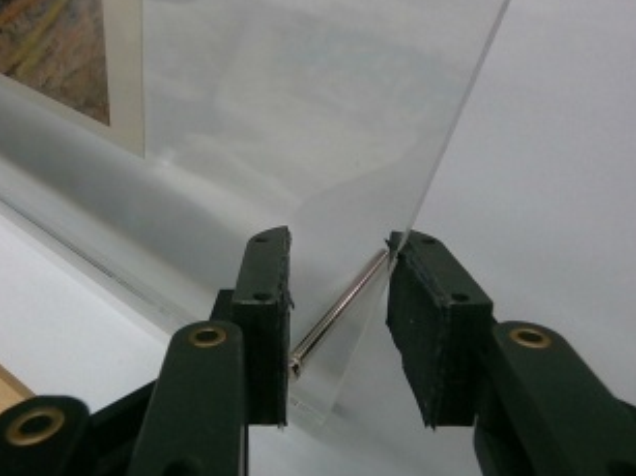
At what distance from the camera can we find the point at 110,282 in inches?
6.69

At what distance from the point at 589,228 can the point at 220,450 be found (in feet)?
0.604

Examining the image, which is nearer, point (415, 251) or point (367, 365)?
point (415, 251)

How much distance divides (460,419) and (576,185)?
158 mm

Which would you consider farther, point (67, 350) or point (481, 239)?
point (481, 239)

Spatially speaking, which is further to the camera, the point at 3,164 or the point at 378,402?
the point at 3,164

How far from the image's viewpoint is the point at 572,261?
0.578 ft

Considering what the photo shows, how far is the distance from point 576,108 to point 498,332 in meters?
0.202

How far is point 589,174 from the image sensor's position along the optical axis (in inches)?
7.96

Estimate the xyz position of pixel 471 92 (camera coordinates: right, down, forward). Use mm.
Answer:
(78, -74, 231)

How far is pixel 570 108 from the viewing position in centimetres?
22.8

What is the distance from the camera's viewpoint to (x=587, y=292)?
16.9cm

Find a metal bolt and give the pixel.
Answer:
(340,307)

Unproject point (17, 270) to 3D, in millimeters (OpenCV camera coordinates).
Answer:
(-118, 13, 170)

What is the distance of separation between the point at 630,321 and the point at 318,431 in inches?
4.61

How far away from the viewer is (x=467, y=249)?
7.01 inches

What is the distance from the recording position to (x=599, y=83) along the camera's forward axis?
0.788 ft

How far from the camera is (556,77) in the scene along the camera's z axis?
242mm
